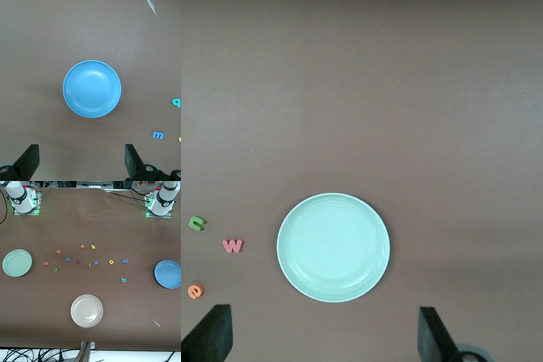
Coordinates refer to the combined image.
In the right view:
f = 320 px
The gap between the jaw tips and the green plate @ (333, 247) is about 41.2 cm.
